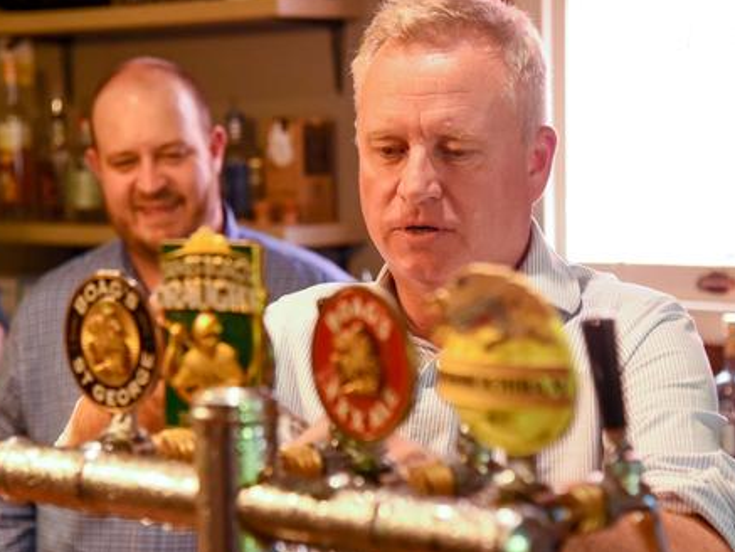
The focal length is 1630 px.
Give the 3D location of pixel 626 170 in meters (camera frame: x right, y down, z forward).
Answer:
(0.50, -0.20, 3.15)

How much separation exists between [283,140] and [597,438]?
2.17m

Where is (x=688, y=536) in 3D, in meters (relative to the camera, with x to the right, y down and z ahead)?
(0.25, 0.20, 1.29)

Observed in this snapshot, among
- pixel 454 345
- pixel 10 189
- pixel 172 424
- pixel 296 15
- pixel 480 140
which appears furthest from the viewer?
pixel 10 189

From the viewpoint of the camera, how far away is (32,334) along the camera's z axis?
269 cm

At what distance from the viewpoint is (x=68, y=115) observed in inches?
168

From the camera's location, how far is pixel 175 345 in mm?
1012

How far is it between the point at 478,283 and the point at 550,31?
2329 millimetres

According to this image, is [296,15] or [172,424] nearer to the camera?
[172,424]

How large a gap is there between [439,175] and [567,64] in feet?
5.70

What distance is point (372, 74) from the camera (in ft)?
5.06

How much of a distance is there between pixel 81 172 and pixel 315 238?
775 millimetres

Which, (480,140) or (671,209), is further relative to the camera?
(671,209)

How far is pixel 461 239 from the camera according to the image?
4.92ft

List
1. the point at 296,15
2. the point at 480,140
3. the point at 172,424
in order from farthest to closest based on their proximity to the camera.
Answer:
the point at 296,15, the point at 480,140, the point at 172,424

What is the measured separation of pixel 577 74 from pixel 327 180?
0.71 metres

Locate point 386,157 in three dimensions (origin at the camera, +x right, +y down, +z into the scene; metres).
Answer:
(0.02, -0.11, 1.49)

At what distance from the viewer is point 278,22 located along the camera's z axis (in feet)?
12.4

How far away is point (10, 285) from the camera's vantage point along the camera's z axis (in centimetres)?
423

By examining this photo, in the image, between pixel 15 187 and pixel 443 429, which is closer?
pixel 443 429

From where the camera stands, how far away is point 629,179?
315 cm

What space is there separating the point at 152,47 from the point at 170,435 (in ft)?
10.5

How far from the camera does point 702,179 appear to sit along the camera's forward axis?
121 inches
